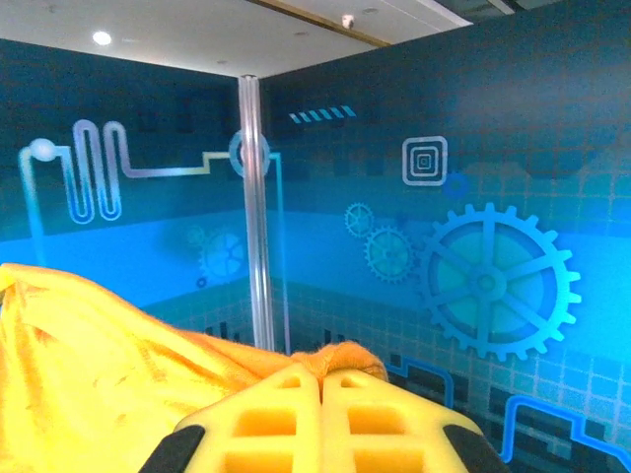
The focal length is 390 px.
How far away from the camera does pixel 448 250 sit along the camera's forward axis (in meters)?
0.730

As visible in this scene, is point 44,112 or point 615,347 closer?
point 615,347

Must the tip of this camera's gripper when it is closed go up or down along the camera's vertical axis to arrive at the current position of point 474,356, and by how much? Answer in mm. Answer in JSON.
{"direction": "down", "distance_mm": 185}

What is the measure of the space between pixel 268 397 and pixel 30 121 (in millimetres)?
817

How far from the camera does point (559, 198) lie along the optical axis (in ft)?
1.943

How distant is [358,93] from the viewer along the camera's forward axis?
0.801m

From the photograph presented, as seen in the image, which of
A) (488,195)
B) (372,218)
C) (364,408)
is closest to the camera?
(364,408)

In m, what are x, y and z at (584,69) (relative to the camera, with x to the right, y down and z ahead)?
(0.382, -0.244, 0.545)

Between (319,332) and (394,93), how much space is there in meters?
0.597

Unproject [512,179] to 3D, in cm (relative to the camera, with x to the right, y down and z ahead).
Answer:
(32.3, -10.0, 63.4)

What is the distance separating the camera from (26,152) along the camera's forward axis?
67.5 cm

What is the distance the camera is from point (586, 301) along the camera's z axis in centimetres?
59.1

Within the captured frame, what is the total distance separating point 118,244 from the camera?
2.666ft

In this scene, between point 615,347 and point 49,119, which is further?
point 49,119

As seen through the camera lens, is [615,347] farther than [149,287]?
No

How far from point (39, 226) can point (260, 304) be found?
565 millimetres

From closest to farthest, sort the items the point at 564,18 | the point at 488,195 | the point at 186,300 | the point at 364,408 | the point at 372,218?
the point at 364,408, the point at 564,18, the point at 488,195, the point at 372,218, the point at 186,300

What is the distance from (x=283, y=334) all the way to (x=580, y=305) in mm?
729

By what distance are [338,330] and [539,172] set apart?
22.16 inches

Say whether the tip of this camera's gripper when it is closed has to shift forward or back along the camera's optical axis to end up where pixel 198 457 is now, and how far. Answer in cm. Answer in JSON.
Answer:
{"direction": "back", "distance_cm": 3.7}

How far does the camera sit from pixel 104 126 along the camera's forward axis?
763mm

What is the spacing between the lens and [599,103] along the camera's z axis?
540 mm

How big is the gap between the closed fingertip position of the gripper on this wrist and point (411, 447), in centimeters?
3.7

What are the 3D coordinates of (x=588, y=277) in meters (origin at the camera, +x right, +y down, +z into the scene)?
(0.414, 0.056, 0.584)

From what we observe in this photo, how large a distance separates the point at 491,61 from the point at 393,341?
57.1 cm

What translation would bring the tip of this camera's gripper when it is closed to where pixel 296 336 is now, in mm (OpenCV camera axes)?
(-58, 229, 968)

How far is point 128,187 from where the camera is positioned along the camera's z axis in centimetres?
81.3
